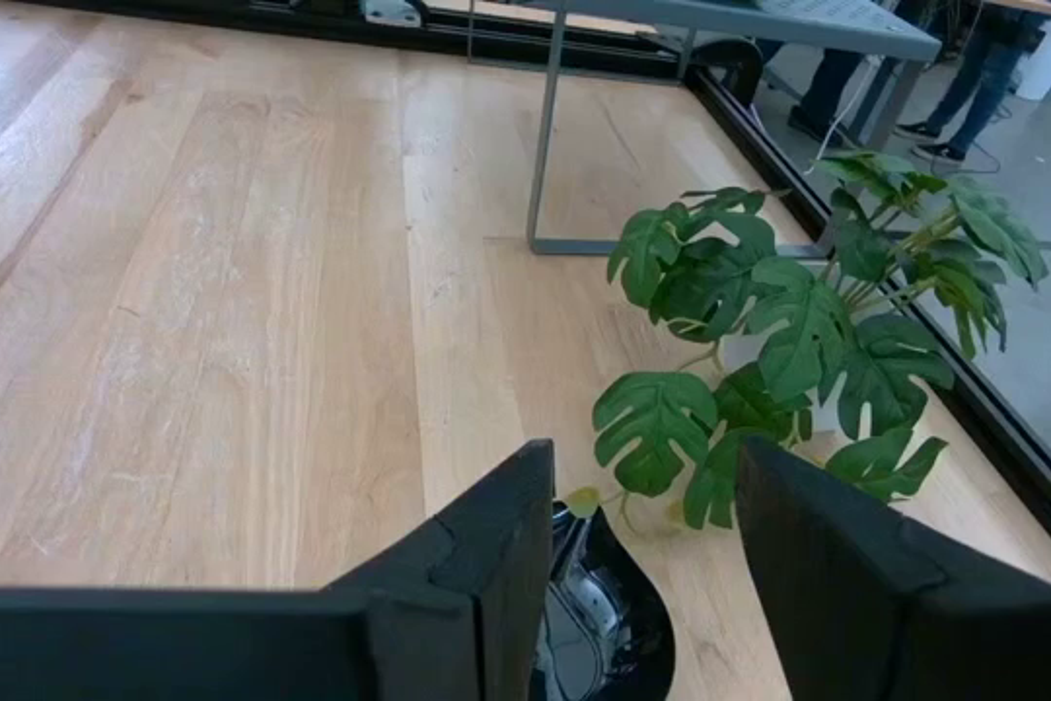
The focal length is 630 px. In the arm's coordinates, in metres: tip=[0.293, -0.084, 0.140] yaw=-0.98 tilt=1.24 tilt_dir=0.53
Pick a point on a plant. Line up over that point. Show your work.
Plant: pixel (713, 283)
Spot straight below the gripper: below the picture
Error right in the picture ~ 0.057 m
Error up in the picture ~ 0.155 m
Picture right, in the arm's axes = (cos(yaw), sin(yaw)) = (cos(-0.98), sin(-0.98)) = (0.557, -0.830)
Picture up, in the arm's axes = (-sin(yaw), cos(yaw)) = (0.830, 0.557)
Move = error right * picture right + error up * picture up = 0.057 * (0.557, -0.830) + 0.155 * (0.830, 0.557) = (0.160, 0.039) m
Target = tip + move = (0.293, -0.084) + (0.160, 0.039) = (0.453, -0.045) m
Distance to move = sqrt(0.160**2 + 0.039**2) = 0.165 m
Lined up before the move (within 0.02 m)? 0.165 >= 0.02, so no
